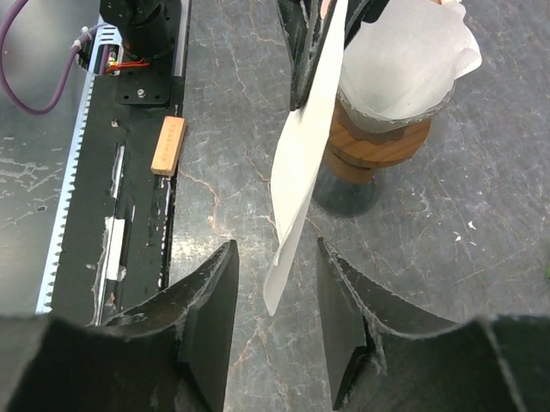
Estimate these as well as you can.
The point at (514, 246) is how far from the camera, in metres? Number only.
0.42

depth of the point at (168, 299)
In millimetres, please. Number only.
88

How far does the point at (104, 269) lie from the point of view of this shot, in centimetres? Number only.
40

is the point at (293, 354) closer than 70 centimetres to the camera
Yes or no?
Yes.

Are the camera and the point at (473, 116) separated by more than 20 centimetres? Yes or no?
Yes.

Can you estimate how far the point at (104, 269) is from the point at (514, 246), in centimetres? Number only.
46

